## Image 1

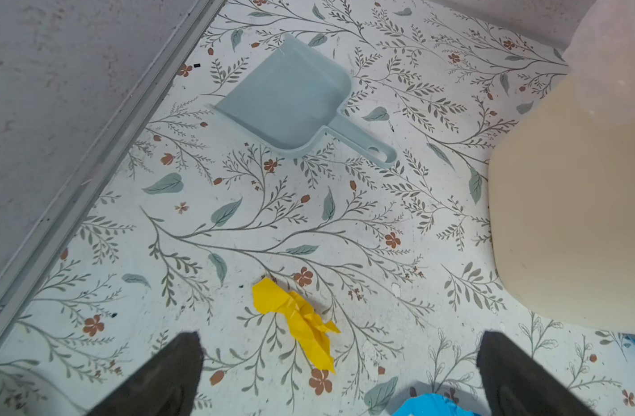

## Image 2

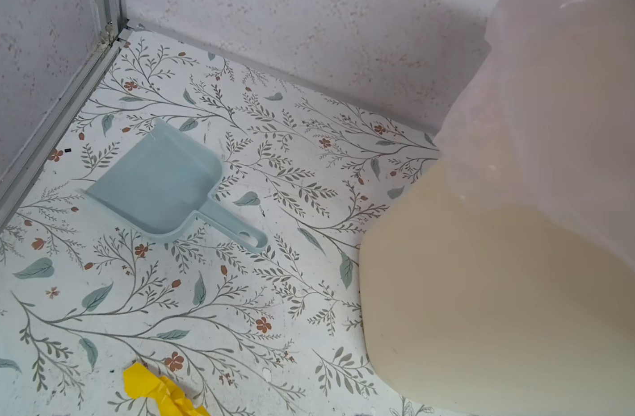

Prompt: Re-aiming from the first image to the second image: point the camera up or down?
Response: up

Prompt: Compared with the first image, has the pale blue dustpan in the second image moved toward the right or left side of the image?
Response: left

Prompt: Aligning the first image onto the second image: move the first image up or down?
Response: down

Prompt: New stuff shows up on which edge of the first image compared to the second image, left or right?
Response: left

